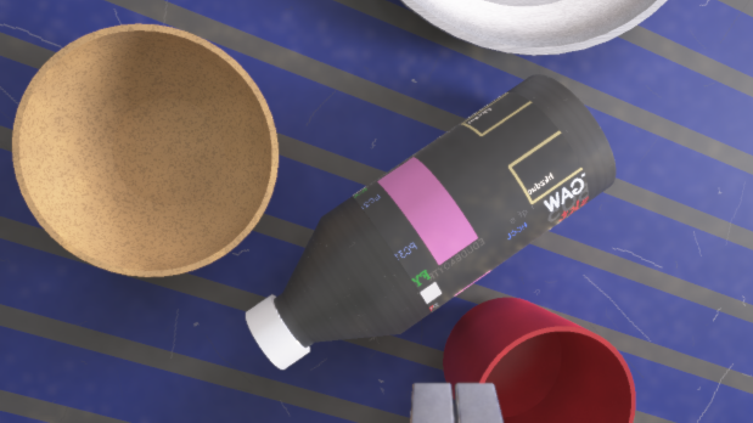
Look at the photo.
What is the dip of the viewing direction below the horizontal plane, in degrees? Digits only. 80
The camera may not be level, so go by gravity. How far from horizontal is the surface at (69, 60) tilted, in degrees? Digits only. 84
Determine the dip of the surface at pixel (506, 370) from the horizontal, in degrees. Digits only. 0
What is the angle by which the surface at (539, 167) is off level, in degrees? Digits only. 5
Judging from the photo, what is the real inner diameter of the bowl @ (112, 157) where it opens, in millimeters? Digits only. 95
